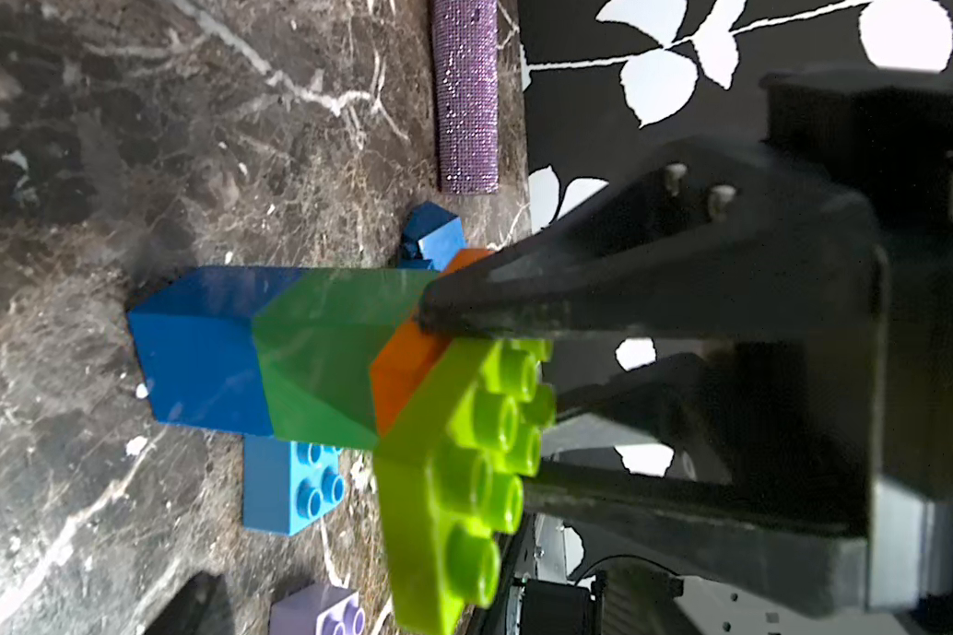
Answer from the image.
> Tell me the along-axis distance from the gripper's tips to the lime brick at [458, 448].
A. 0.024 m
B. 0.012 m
B
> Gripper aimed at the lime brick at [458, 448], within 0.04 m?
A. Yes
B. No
A
